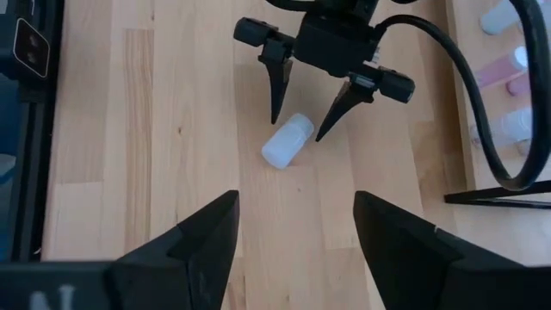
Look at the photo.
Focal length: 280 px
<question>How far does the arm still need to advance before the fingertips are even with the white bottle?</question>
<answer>about 0.201 m</answer>
